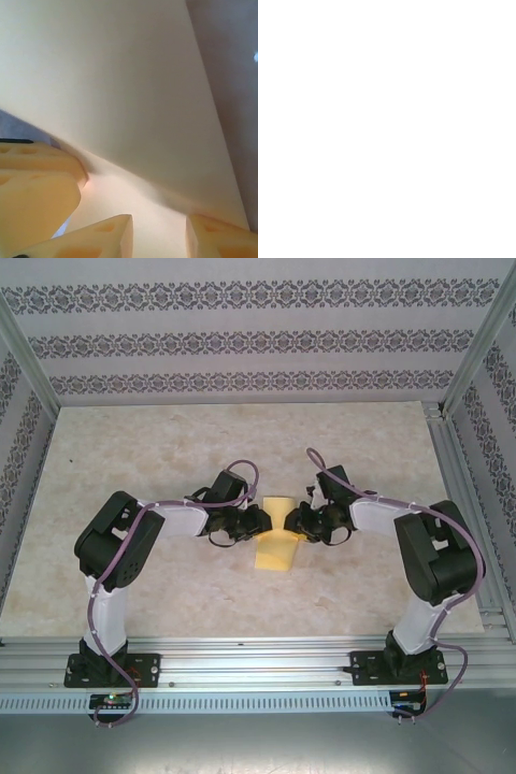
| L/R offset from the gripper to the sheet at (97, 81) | Left: 2cm. |
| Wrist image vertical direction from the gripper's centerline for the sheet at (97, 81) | Up. |
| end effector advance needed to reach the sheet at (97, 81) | 3cm. |
